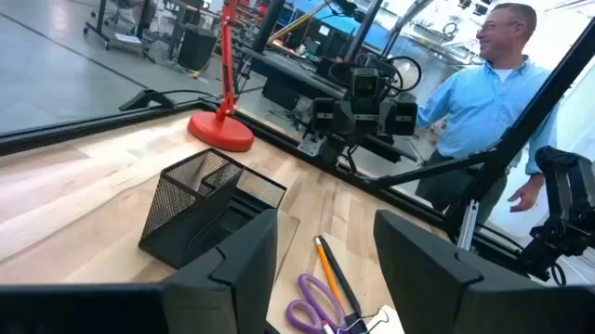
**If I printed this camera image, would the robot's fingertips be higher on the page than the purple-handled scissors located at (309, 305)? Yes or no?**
yes

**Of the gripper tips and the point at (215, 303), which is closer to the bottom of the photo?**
the point at (215, 303)

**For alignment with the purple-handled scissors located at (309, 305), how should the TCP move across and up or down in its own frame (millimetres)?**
1 mm to the left / 212 mm down

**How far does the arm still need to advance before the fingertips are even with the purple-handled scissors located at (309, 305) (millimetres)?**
roughly 178 mm

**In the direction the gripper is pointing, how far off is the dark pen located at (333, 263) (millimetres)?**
roughly 272 mm

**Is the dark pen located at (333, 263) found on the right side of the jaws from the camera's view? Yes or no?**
yes

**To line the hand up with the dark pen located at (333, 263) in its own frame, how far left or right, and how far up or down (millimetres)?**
37 mm to the right / 223 mm down

